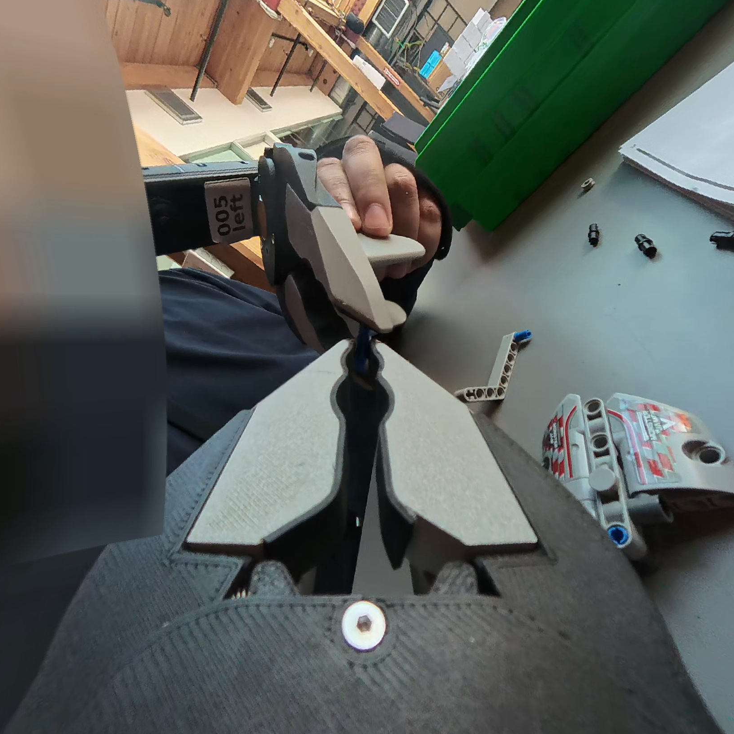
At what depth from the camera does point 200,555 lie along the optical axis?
61 mm

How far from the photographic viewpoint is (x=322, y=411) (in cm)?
9.5

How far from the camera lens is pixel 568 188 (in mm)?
292

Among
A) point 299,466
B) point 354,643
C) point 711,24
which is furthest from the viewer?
point 711,24

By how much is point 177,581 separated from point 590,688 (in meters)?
0.060

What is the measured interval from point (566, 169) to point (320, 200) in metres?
0.267

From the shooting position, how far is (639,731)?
0.132 ft

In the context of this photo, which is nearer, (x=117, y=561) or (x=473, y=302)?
(x=117, y=561)

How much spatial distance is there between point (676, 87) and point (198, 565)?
38.0cm

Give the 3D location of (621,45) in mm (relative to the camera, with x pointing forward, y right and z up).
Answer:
(279, 189, 238)

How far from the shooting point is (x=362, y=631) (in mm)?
51

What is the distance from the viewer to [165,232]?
209 millimetres

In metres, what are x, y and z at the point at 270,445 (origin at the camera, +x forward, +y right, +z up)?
(0.084, -0.023, -0.019)

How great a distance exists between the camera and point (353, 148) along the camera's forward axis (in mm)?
190

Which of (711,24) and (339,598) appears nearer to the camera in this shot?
(339,598)

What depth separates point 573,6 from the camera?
26.5 centimetres

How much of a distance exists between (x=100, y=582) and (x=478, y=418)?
0.276 ft

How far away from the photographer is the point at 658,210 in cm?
19.4

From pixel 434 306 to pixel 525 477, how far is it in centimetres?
31.3

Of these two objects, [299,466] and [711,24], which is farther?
[711,24]

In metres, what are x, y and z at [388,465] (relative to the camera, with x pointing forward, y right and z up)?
(0.079, 0.004, -0.022)

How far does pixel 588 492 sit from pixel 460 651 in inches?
3.60

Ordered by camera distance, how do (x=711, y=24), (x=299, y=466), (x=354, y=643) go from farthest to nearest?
1. (x=711, y=24)
2. (x=299, y=466)
3. (x=354, y=643)
